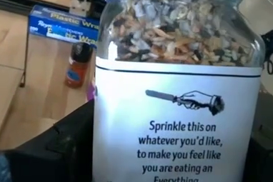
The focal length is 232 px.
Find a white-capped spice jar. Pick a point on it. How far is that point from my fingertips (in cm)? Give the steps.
Where the fingertips would meet: at (146, 105), depth: about 11.0 cm
White-capped spice jar: at (177, 92), depth: about 5.5 cm
Ahead = object depth - fingertip depth = 5.5 - 11.0 = -5.5 cm
Right of the fingertips: about 0.2 cm
Down from the fingertips: about -1.3 cm
Total distance = sqrt(ahead^2 + right^2 + down^2) = sqrt((-5.5)^2 + 0.2^2 + (-1.3)^2) = 5.7 cm
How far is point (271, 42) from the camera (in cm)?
77.1
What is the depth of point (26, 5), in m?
0.69
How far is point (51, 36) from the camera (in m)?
0.63
